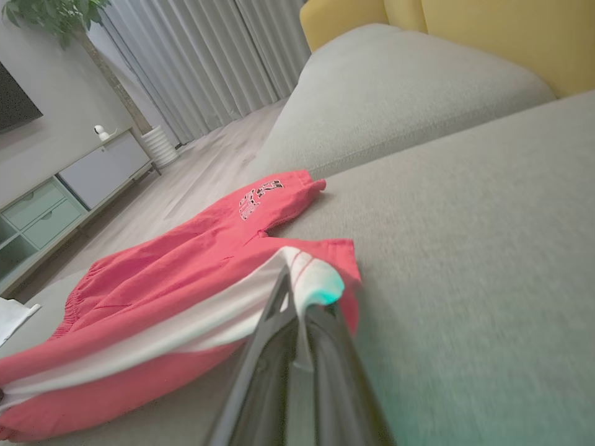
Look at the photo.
[request] From this vantage point, how far off is the TV cabinet located at (38, 210)?
[reply] 1.90 m
[request] How far off is point (171, 261) from whoever took this picture?
[reply] 0.28 m
[request] Does the camera see point (548, 129) at a greater distance than point (91, 67)? Answer yes or no.
[reply] No
[request] In this image, which is closer: point (480, 225) or point (389, 42)?
[reply] Point (480, 225)
[request] How far off is point (215, 48) from whoever took this picture?
[reply] 3.38 m
[request] Between point (171, 261) and the TV cabinet located at (38, 210), how far is it?
[reply] 2.21 m
[request] What's the distance from my viewpoint to point (250, 52)?
[reply] 3.36 m
[request] For the log: distance between point (250, 52) and point (215, 48)?
[reply] 0.38 m
